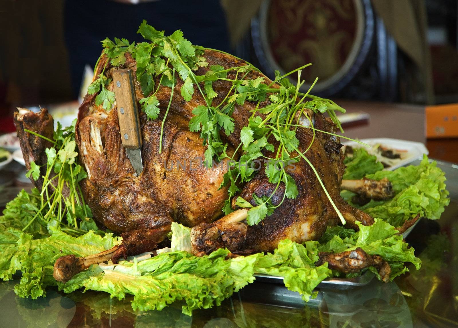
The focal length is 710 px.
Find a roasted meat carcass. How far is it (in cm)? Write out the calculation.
Position in the image: (200, 182)
Endpoints: (24, 146), (370, 217)
Apparent size = √((370 - 24)² + (217 - 146)²) = 353 px
Physical size ≈ 51.6 cm
Distance from the camera = focal length × physical size / apparent size = 710 × 51.6 / 353 = 103.8 cm
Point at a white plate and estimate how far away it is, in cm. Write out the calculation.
Position in the image: (395, 145)
Endpoints: (343, 141), (427, 153)
Apparent size = √((427 - 343)² + (153 - 141)²) = 85 px
Physical size ≈ 17.5 cm
Distance from the camera = focal length × physical size / apparent size = 710 × 17.5 / 85 = 146.2 cm
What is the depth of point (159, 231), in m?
1.047
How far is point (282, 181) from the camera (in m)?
0.973
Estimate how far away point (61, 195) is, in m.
1.111
